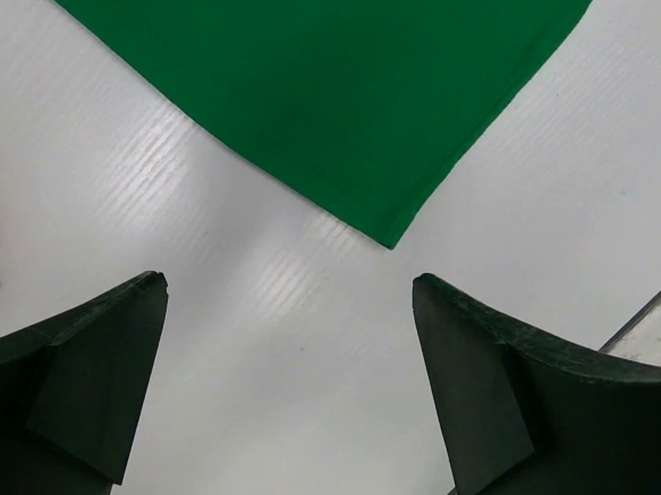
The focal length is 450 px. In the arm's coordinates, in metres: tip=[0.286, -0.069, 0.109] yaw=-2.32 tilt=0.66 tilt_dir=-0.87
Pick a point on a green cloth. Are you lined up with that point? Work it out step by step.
Green cloth: pixel (350, 70)
Spot straight below the gripper: (280, 216)
Error right in the picture ≈ 0.037 m
Error up in the picture ≈ 0.076 m
Picture right, in the arm's axes = (cos(yaw), sin(yaw)) = (cos(-2.32), sin(-2.32)) = (-0.681, -0.732)
Picture up, in the arm's axes = (-sin(yaw), cos(yaw)) = (0.732, -0.681)
Move = error right × picture right + error up × picture up = 0.037 × (-0.681, -0.732) + 0.076 × (0.732, -0.681) = (0.030, -0.079) m
Target = tip + move = (0.286, -0.069) + (0.030, -0.079) = (0.316, -0.148) m
Distance to move = √(0.030² + (-0.079)²) = 0.085 m
Lined up (within 0.02 m)? 0.085 ≥ 0.02, so no
